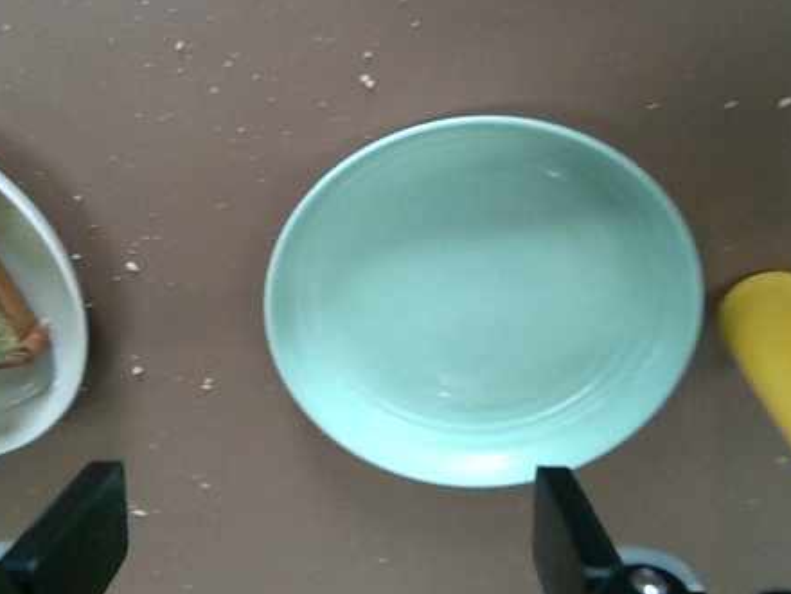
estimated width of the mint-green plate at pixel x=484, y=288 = 19.7 cm
